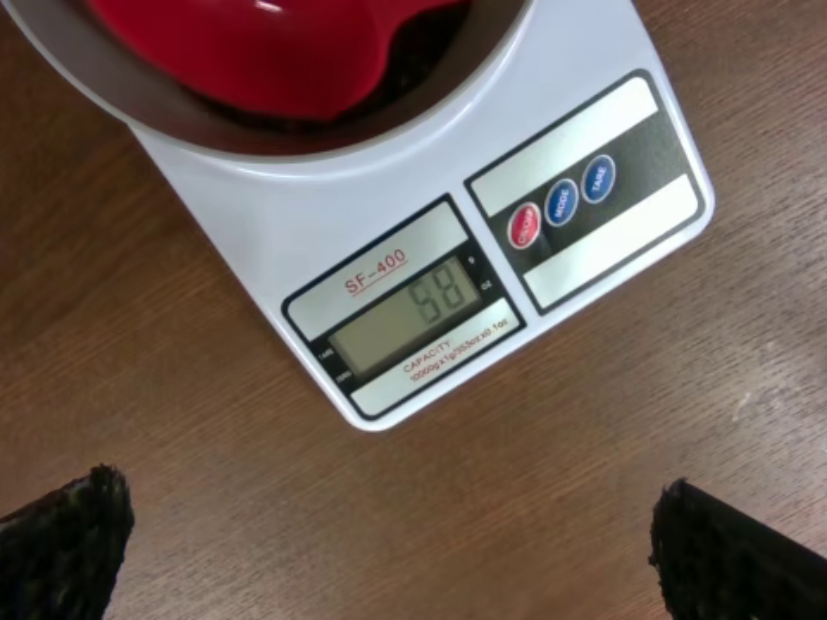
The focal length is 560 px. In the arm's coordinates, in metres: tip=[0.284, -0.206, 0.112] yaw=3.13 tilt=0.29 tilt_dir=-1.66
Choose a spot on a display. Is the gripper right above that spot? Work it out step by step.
Display: at (419, 310)
Spot straight below the gripper: (393, 356)
Gap right in the image ≈ 0.009 m
Gap up in the image ≈ 0.016 m
Image right, in the arm's axes = (cos(yaw), sin(yaw)) = (cos(3.13), sin(3.13)) = (-1.000, 0.012)
Image up, in the arm's axes = (-sin(yaw), cos(yaw)) = (-0.012, -1.000)
Move = gap right × image right + gap up × image up = 0.009 × (-1.000, 0.012) + 0.016 × (-0.012, -1.000) = (-0.009, -0.016) m
Target = tip + move = (0.284, -0.206) + (-0.009, -0.016) = (0.275, -0.222) m
Length of the move = √((-0.009)² + (-0.016)²) = 0.018 m
Lined up (within 0.02 m)? 0.018 < 0.02, so yes
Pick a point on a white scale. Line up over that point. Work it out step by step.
White scale: at (422, 241)
Spot straight below the gripper: (393, 356)
Gap right in the image ≈ 0.010 m
Gap up in the image ≈ 0.040 m
Image right, in the arm's axes = (cos(yaw), sin(yaw)) = (cos(3.13), sin(3.13)) = (-1.000, 0.012)
Image up, in the arm's axes = (-sin(yaw), cos(yaw)) = (-0.012, -1.000)
Move = gap right × image right + gap up × image up = 0.010 × (-1.000, 0.012) + 0.040 × (-0.012, -1.000) = (-0.010, -0.040) m
Target = tip + move = (0.284, -0.206) + (-0.010, -0.040) = (0.274, -0.246) m
Length of the move = √((-0.010)² + (-0.040)²) = 0.041 m
Lined up to begin with (within 0.02 m)? 0.041 ≥ 0.02, so no
